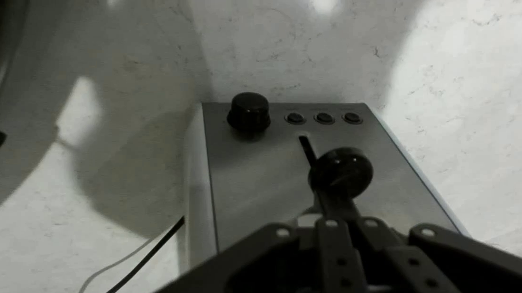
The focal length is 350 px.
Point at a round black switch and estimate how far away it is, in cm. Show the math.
Location: (247, 115)
Opposite edges: (248, 92), (248, 132)
Size in the image = 132 − 92 = 40 px
Actual size ≈ 2.7 cm
Distance from the camera = focal length × actual size / size in the image = 350 × 2.7 / 40 = 23.6 cm
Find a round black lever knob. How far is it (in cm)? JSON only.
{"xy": [340, 175], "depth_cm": 16.0}
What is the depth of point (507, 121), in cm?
36.2
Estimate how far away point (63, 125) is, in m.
0.271
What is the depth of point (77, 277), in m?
0.401
